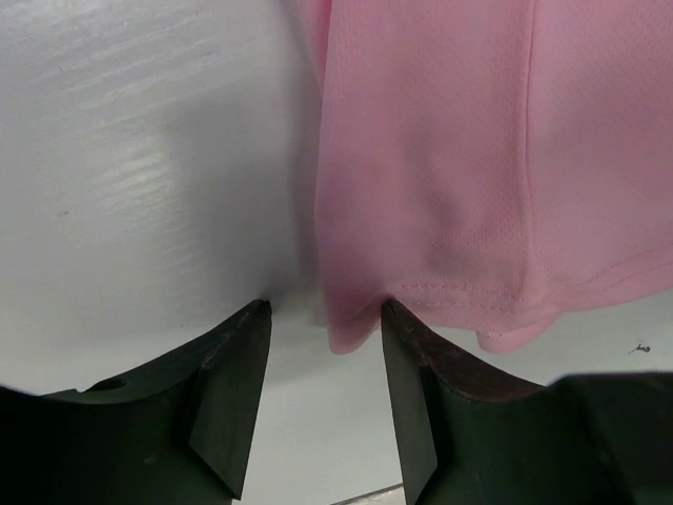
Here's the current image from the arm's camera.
The z-distance from the camera to the surface at column 17, row 178 is 10.6 centimetres.
A string stretched from the surface at column 17, row 178 to the surface at column 116, row 144 would measure 2.8 centimetres.
Comparing the surface at column 470, row 243 and the surface at column 271, row 78, the smaller distance from the camera belongs to the surface at column 271, row 78.
The depth of the surface at column 653, row 221 is 13.8 centimetres.
The surface at column 3, row 283 and the surface at column 323, row 323 differ in depth, and the closer of them is the surface at column 3, row 283.
The camera is separated from the surface at column 116, row 144 by 10.5 centimetres.
